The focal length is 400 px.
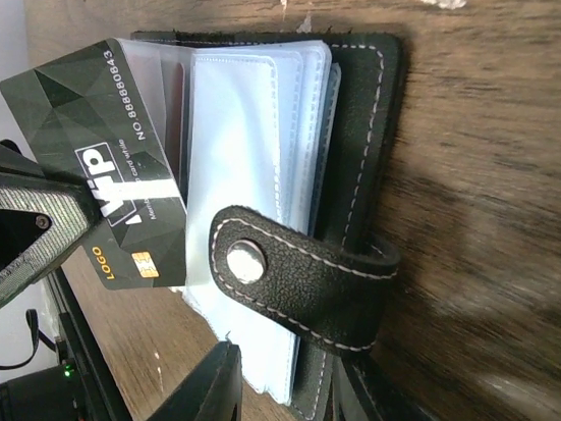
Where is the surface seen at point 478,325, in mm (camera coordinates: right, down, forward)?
(37, 22, 74)

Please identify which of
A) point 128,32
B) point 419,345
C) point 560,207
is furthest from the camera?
point 128,32

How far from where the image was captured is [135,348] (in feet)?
0.84

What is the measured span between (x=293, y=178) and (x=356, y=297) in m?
0.03

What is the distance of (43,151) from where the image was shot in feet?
0.45

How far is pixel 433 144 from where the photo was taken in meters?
0.08

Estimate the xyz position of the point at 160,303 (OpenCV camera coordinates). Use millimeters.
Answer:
(-64, 49, 209)

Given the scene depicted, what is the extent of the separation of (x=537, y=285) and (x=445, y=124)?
0.03 meters

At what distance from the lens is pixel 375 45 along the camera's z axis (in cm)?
8.1

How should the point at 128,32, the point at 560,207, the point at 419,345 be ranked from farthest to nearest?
the point at 128,32, the point at 419,345, the point at 560,207

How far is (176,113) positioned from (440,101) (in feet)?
0.31

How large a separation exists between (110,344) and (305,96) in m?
0.29

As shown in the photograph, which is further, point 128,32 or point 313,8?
point 128,32

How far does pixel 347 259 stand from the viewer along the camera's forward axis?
73 millimetres

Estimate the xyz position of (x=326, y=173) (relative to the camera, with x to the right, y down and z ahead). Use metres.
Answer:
(0.010, -0.008, 0.091)

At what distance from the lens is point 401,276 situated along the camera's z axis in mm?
86

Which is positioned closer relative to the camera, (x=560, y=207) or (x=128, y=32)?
(x=560, y=207)

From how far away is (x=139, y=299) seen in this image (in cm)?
23.5

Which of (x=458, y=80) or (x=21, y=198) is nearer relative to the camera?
(x=458, y=80)

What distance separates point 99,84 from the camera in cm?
12.3

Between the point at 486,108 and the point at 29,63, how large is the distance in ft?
1.83

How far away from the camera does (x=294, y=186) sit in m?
0.09

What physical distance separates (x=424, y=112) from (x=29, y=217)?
164 mm
